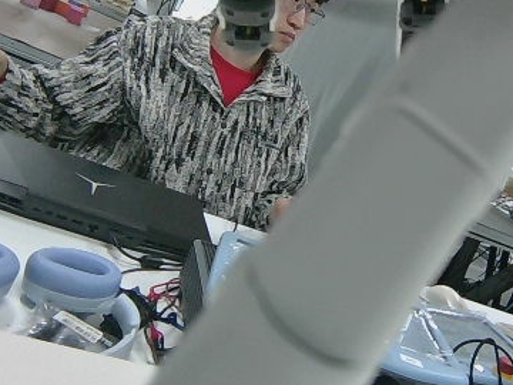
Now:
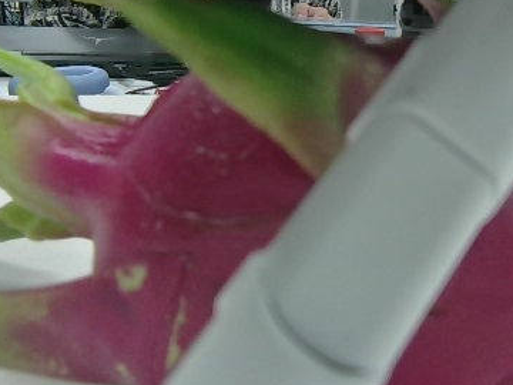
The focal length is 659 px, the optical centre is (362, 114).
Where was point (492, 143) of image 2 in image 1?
moved
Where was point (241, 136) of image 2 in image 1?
out of view
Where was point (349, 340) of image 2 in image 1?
moved
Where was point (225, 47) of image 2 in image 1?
out of view
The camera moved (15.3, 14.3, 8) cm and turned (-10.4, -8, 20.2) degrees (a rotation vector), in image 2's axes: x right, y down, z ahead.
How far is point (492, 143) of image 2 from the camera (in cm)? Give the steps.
Match in image 1: it moved, so can't triangulate
Estimated depth ≈ 6.7 cm
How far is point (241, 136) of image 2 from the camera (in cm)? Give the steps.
Match in image 1: out of view, so can't triangulate
Estimated depth ≈ 10.6 cm
